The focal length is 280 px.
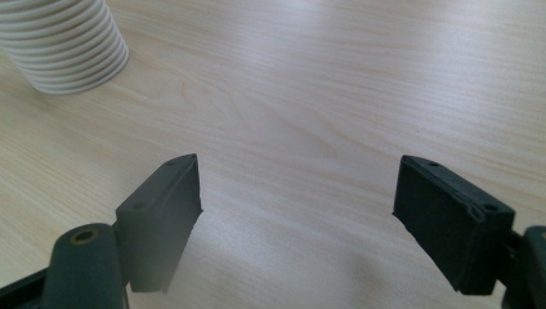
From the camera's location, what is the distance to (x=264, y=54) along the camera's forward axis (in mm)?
218

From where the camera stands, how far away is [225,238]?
13.1cm

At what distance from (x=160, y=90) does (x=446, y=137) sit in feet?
0.611

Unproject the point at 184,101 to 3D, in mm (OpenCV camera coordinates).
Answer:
(-59, -36, 189)

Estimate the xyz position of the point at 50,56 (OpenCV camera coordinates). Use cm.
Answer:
(-14.0, -6.2, 17.5)

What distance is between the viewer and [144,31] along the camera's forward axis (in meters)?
0.245

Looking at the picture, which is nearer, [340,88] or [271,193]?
[271,193]

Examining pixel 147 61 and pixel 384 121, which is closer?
pixel 384 121

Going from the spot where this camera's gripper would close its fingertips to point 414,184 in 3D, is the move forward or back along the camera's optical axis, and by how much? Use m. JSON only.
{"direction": "back", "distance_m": 0.025}

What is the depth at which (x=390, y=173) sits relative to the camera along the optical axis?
149 mm

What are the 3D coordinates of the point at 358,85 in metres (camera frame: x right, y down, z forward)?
(0.059, -0.047, 0.193)

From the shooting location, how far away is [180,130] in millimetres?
172

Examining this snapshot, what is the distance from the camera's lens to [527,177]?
0.145 metres

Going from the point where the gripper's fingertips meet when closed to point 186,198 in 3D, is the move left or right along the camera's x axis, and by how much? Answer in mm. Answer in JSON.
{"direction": "left", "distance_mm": 35}

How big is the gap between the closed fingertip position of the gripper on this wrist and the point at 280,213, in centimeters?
3.4

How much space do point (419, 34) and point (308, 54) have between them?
9.7cm

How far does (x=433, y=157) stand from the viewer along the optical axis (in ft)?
0.507

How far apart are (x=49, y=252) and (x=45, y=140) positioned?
3.05 inches

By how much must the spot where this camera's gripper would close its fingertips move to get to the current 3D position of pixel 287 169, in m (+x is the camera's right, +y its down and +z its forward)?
(-0.001, 0.002, 0.040)

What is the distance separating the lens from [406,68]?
0.202 metres

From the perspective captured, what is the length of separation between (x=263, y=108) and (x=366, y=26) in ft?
0.429

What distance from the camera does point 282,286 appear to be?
117 millimetres

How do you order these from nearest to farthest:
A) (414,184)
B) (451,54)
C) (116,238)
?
(116,238) < (414,184) < (451,54)

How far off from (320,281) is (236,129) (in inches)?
3.82

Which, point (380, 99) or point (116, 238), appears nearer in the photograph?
point (116, 238)

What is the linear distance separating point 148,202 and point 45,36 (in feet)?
0.549

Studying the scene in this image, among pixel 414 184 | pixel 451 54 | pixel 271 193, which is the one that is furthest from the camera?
pixel 451 54
